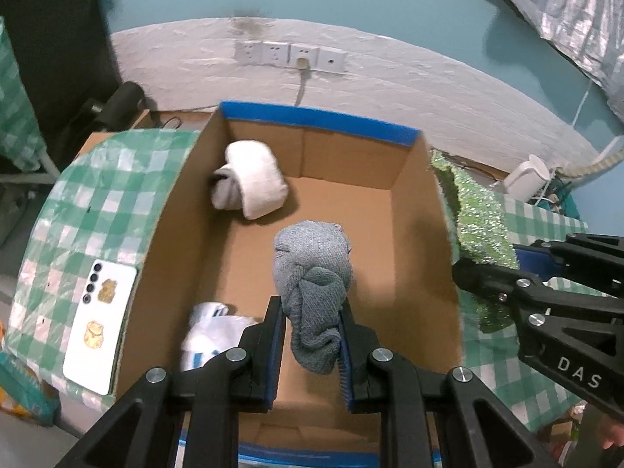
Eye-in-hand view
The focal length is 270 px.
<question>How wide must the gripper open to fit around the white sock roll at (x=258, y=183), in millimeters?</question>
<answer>77 millimeters</answer>
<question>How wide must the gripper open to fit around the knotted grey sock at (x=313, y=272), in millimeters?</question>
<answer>28 millimeters</answer>
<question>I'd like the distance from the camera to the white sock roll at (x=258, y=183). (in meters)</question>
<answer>0.251 meters</answer>
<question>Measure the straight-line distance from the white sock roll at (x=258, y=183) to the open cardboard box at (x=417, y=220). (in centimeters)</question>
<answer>16.3 centimeters</answer>
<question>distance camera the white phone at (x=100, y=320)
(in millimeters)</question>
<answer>229 millimeters</answer>
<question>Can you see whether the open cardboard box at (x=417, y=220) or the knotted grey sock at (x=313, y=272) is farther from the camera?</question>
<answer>the open cardboard box</answer>
